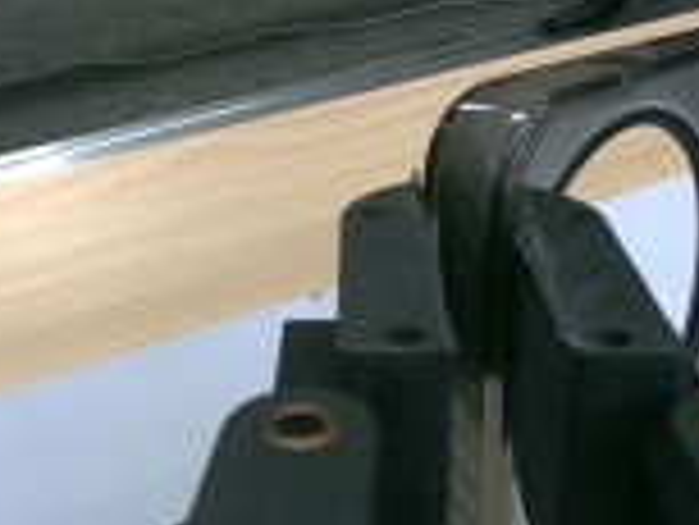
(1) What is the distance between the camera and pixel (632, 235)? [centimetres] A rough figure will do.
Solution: about 32 cm
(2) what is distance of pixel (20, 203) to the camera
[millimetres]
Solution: about 343 mm
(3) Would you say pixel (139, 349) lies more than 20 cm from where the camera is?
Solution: yes
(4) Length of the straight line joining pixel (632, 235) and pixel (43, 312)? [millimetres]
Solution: about 190 mm
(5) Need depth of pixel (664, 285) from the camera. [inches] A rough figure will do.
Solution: about 12 in
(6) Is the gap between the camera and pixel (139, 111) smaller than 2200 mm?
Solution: yes
